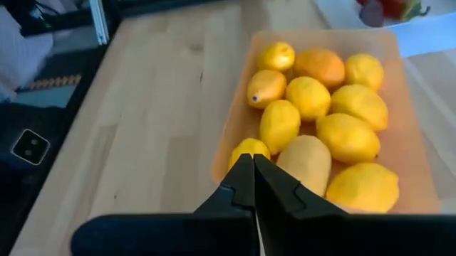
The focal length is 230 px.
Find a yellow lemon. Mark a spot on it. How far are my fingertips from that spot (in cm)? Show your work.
Where the fingertips would meet: pixel (250, 167), depth ≈ 10.9 cm
Yellow lemon: pixel (281, 118), depth ≈ 27.3 cm
Forward = object depth - fingertip depth = 27.3 - 10.9 = 16.4 cm
Right of the fingertips ≈ 5.2 cm
Down from the fingertips ≈ -3.0 cm
Distance = √(forward² + right² + down²) = √(16.4² + 5.2² + (-3.0)²) = 17.5 cm
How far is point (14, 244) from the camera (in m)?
0.287
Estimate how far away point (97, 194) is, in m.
0.310
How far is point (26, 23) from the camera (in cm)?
62.5
